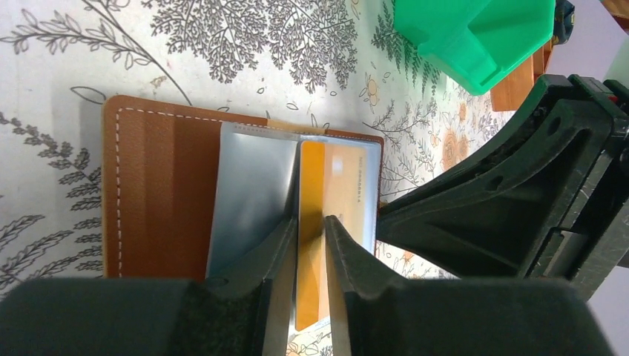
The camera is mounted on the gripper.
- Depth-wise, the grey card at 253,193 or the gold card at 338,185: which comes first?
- The grey card
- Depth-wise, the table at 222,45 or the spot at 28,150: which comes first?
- The spot at 28,150
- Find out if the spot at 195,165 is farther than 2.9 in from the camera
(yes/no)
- Yes
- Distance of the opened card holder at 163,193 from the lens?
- 104 mm
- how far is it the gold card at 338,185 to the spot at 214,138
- 66 mm
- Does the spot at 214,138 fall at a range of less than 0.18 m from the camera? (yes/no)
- Yes
